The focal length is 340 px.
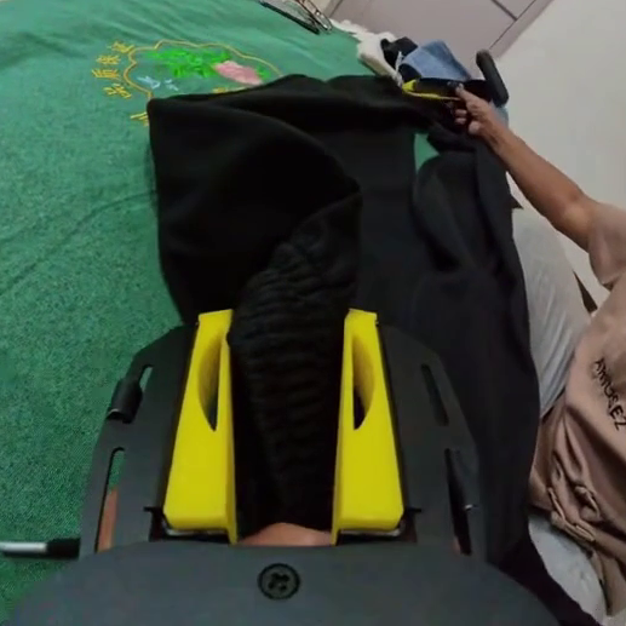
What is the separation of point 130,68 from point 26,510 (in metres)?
0.372

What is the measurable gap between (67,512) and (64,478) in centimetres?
1.4

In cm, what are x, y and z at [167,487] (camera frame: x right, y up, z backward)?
(-3.1, -3.8, -6.3)

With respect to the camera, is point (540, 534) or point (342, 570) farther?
point (540, 534)

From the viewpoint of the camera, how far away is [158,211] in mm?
183

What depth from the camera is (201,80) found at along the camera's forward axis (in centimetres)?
30.4

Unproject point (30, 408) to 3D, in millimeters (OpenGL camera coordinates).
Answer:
(-118, -40, -109)

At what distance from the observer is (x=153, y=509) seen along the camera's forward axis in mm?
59

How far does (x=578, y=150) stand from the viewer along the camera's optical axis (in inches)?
72.96

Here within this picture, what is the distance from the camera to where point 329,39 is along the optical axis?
2.257 feet

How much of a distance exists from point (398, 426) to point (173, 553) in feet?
0.191

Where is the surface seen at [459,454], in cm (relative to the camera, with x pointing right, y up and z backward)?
(3.6, -3.4, -7.5)

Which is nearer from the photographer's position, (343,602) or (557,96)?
(343,602)

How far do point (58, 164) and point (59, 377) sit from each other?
0.144 metres

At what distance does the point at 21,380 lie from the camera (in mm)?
112

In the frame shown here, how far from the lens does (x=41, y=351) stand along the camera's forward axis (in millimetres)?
122

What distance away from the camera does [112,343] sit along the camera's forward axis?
5.65 inches

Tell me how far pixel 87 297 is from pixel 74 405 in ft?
0.180

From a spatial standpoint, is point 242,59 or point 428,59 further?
point 428,59

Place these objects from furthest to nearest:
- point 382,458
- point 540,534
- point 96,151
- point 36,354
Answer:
1. point 540,534
2. point 96,151
3. point 36,354
4. point 382,458

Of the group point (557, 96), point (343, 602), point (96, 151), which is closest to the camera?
point (343, 602)

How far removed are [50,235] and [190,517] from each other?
6.67 inches

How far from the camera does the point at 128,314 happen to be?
0.155 meters
